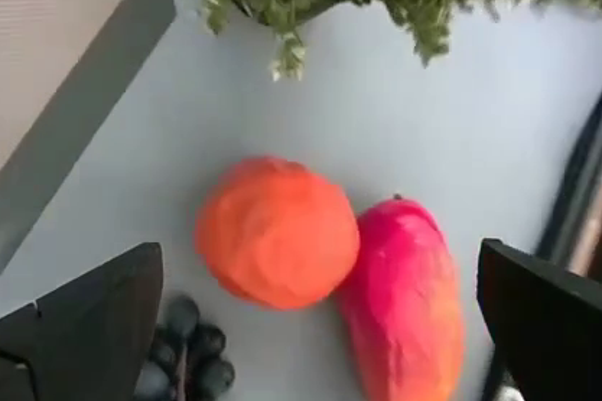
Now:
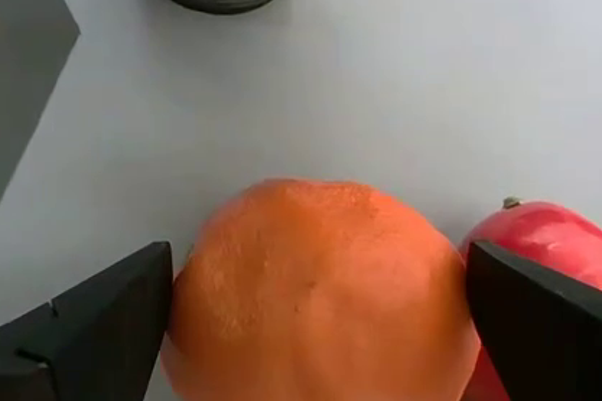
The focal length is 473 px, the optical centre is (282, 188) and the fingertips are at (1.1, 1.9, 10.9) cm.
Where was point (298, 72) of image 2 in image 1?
[302, 78]
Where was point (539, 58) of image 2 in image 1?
[463, 108]
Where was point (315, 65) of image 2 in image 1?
[314, 76]
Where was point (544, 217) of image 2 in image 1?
[409, 210]
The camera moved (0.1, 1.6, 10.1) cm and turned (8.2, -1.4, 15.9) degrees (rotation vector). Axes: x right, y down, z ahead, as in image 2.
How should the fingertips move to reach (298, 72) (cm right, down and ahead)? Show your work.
Same point in image 1: (302, 78)
Lens distortion: small
Corrected for the turn = (302, 78) rotated by (-8.2, 1.4, -15.9) degrees = (292, 144)
Shift in y = 144 - 72 = 72 px
Pixels from centre = 144 - 188 = -44 px
Depth = (focal length × move down - pixels from centre × move ahead) / shift = (473 × 1.6 - (-44) × 10.1) / 72 = (756.8 - (-444.4)) / 72 = 1201.2 / 72 = 16.7 cm
Right of the camera = (x - centre x) × depth / focal length = (298 - 282) × 16.7 / 473 = 0.6 cm
Down from the camera = (y - centre y) × depth / focal length = (72 - 188) × 16.7 / 473 = -4.1 cm
Offset = (right, down, depth) - fingertips = (0.6, -4.1, 16.7) - (1.1, 1.9, 10.9) = (-0.5, -6.0, 5.8) cm
Is that point where the fingertips would close? no
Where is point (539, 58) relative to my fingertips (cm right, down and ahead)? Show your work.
Same point in image 1: (463, 108)
Lens distortion: small
Corrected for the turn = (463, 108) rotated by (-8.2, 1.4, -15.9) degrees = (453, 128)
Shift in x = 453 - 539 = -86 px
Pixels from centre = 453 - 282 = 171 px
Depth = (focal length × move right - pixels from centre × move ahead) / shift = (473 × 0.1 - 171 × 10.1) / (-86) = (47.3 - 1727.1) / (-86) = -1679.8 / (-86) = 19.5 cm
Right of the camera = (x - centre x) × depth / focal length = (539 - 282) × 19.5 / 473 = 10.6 cm
Down from the camera = (y - centre y) × depth / focal length = (58 - 188) × 19.5 / 473 = -5.4 cm
Offset = (right, down, depth) - fingertips = (10.6, -5.4, 19.5) - (1.1, 1.9, 10.9) = (9.5, -7.3, 8.6) cm
Is that point where the fingertips would close? no
